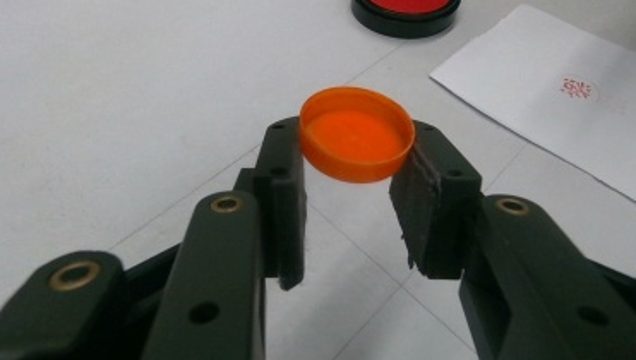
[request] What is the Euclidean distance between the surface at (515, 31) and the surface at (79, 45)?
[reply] 266 mm
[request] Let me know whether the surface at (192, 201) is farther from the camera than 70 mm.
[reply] yes
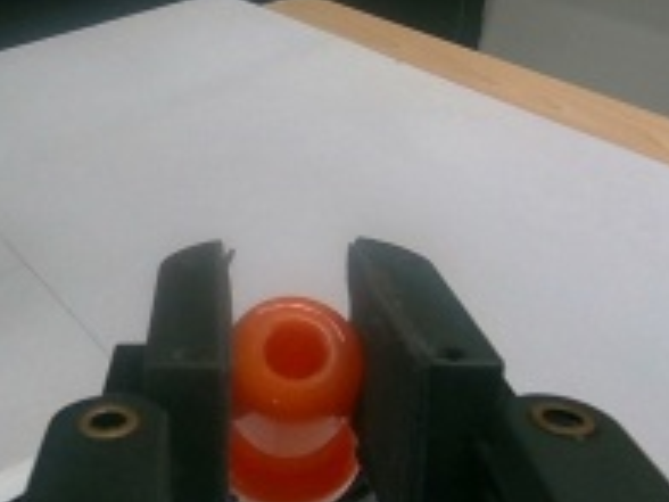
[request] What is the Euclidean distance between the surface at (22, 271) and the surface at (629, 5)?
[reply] 1569 mm
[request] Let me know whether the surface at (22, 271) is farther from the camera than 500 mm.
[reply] no
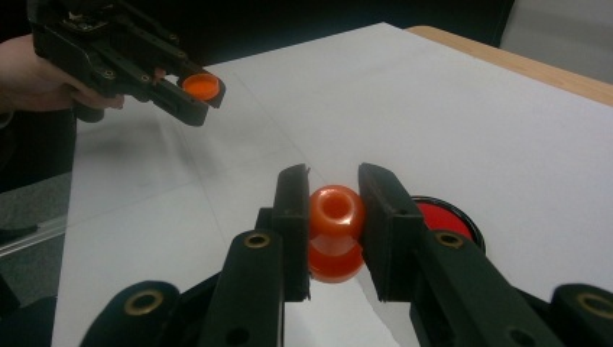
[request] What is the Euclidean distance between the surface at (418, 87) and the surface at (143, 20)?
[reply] 290 mm
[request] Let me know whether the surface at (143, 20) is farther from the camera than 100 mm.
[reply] yes
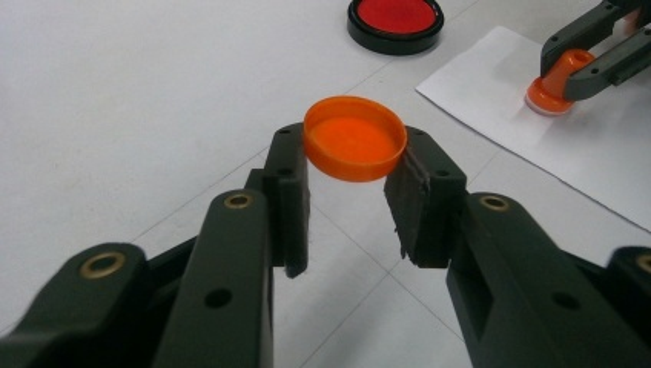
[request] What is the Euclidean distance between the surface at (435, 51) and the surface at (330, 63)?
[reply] 75 mm
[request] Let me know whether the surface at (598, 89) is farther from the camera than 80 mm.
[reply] yes
